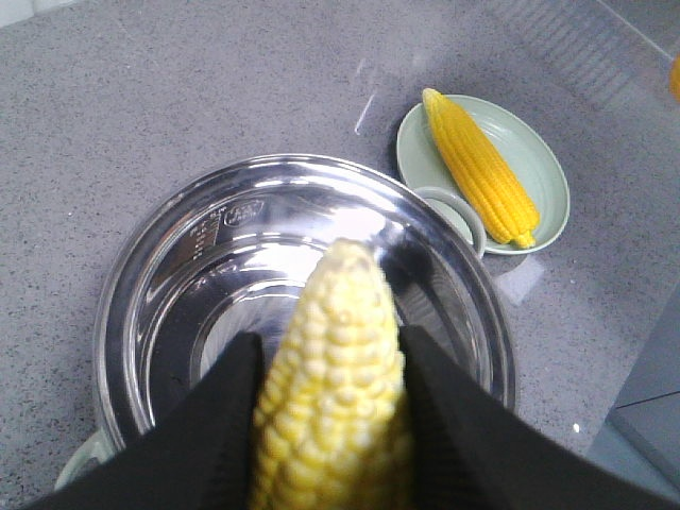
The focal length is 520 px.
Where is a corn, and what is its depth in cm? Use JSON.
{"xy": [478, 167], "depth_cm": 51.4}
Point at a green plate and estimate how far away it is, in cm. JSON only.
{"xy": [527, 154], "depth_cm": 58.6}
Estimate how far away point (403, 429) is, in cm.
7.7
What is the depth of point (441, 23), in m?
0.688
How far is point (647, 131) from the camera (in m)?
0.709
